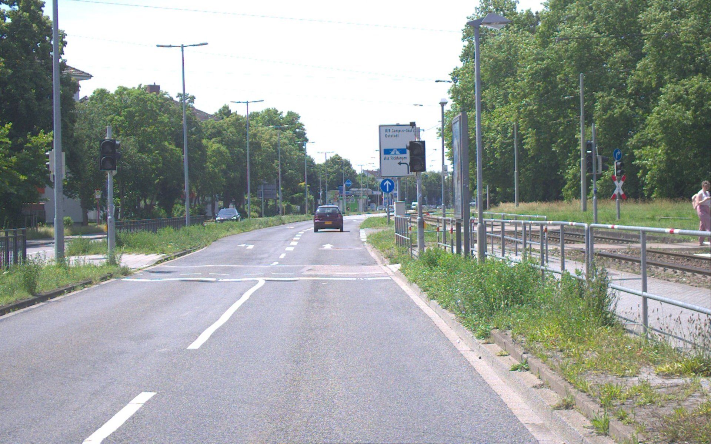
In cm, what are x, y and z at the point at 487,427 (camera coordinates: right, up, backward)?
(90, -140, -851)

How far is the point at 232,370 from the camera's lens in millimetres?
11362

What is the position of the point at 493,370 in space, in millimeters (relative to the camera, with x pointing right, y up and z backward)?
(1252, -1356, -11344)

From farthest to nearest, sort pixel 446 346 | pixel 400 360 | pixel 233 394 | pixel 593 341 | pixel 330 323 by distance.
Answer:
pixel 330 323 → pixel 446 346 → pixel 400 360 → pixel 593 341 → pixel 233 394

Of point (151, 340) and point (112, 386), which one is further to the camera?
point (151, 340)

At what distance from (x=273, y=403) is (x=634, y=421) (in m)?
3.24

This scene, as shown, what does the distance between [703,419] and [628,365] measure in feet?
7.43

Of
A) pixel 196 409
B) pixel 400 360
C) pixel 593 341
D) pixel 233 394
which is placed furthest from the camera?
pixel 400 360

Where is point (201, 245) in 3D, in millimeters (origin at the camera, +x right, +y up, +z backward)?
(-4965, -909, -41588)

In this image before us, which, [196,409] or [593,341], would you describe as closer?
[196,409]

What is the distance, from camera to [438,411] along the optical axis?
30.1 feet

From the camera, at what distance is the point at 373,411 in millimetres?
9200

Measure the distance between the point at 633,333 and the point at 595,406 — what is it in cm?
340

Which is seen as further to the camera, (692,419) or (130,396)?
(130,396)

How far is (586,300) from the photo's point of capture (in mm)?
12037

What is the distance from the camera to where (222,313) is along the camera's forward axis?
56.6 feet

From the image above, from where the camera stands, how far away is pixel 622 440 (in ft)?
23.8

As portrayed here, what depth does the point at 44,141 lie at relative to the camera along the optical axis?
72.1m

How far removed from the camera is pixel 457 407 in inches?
367

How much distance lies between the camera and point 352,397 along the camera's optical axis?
9.89 meters

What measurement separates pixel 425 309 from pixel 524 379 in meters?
7.62

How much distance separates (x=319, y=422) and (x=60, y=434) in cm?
172

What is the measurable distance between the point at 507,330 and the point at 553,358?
8.52 feet
